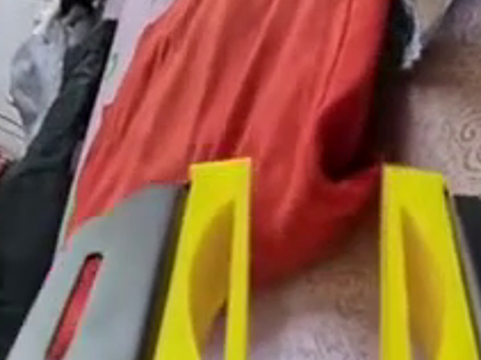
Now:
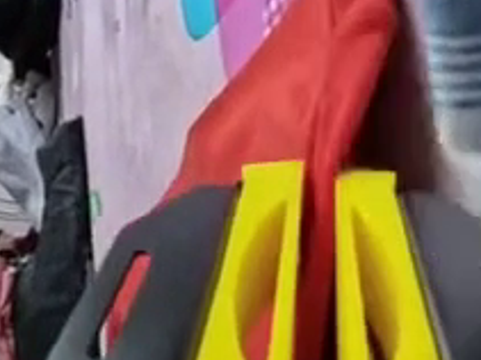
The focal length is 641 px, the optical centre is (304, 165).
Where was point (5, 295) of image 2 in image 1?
out of view
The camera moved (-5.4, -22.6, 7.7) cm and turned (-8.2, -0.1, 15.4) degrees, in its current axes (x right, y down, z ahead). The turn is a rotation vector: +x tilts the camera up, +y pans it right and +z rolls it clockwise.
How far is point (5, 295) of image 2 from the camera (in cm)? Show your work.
Same point in image 1: out of view, so can't triangulate
Depth: about 114.6 cm
